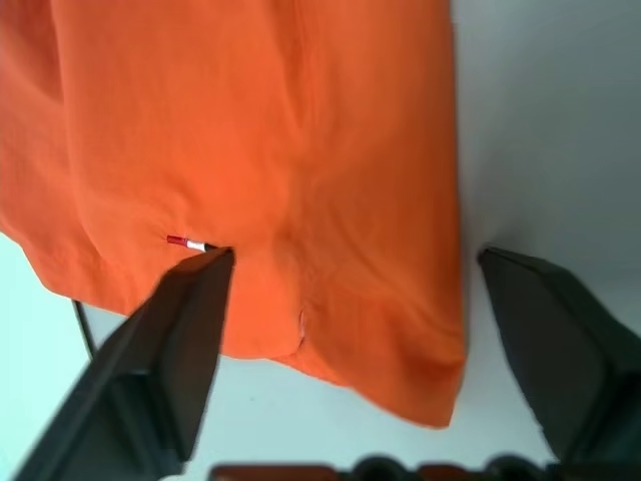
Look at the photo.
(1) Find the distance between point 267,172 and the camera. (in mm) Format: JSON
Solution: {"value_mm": 115}
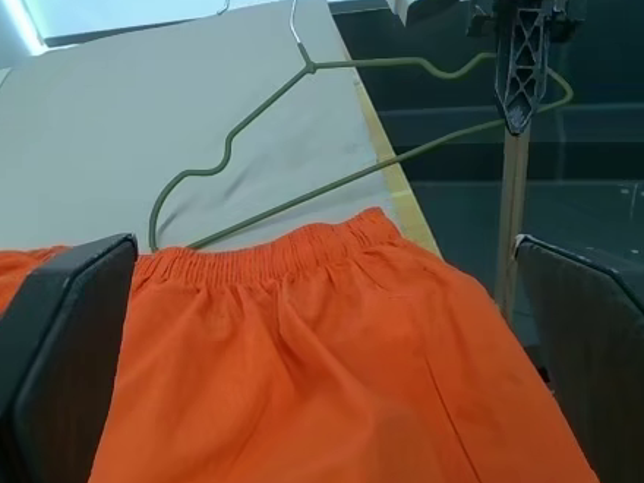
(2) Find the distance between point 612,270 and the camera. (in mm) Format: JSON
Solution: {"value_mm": 84}
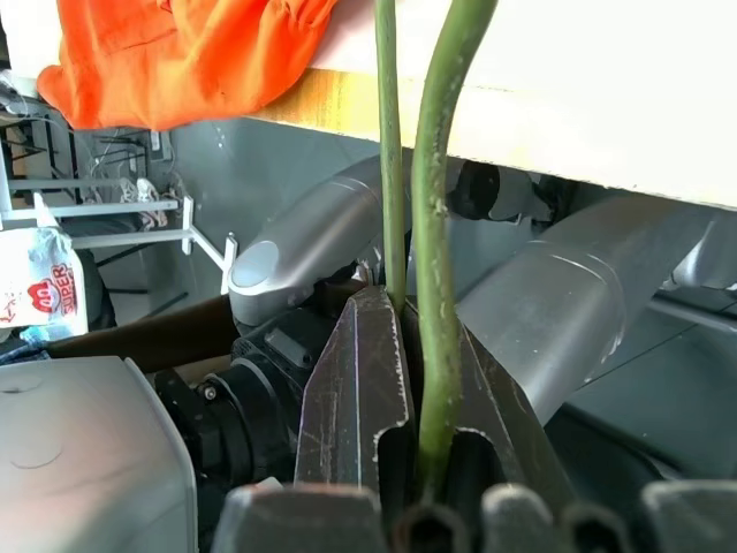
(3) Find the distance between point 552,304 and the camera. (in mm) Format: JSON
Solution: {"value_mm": 280}
